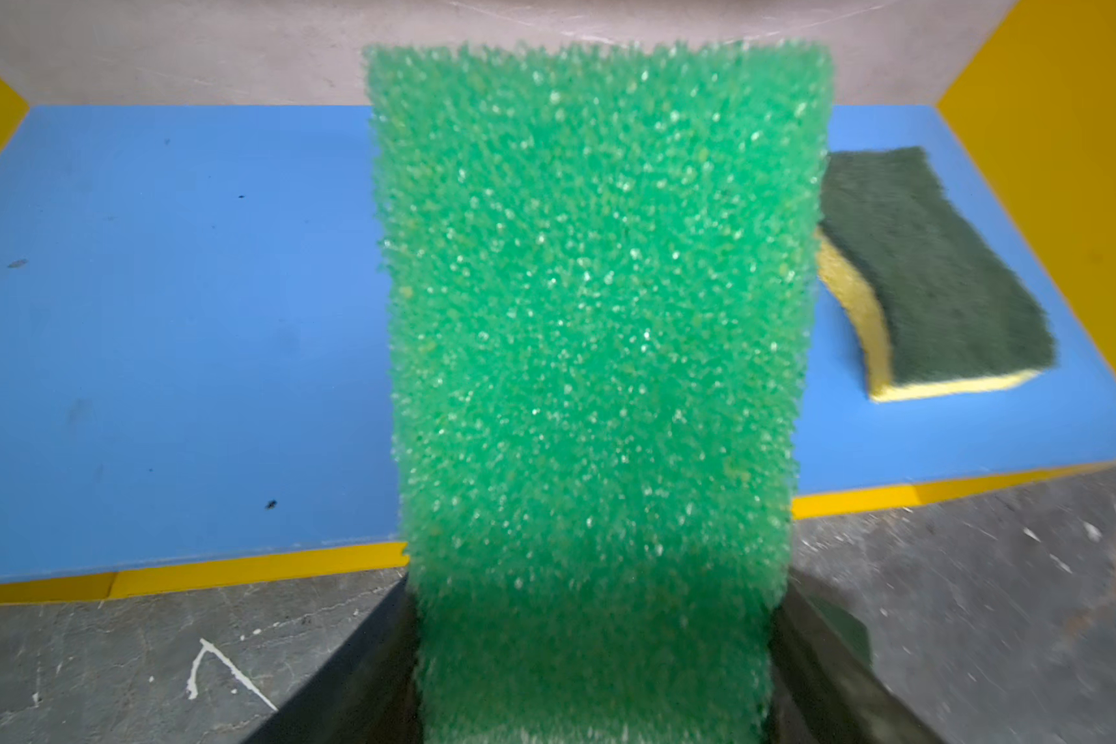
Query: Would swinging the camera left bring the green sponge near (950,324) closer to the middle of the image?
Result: no
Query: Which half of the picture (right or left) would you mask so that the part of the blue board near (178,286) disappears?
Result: left
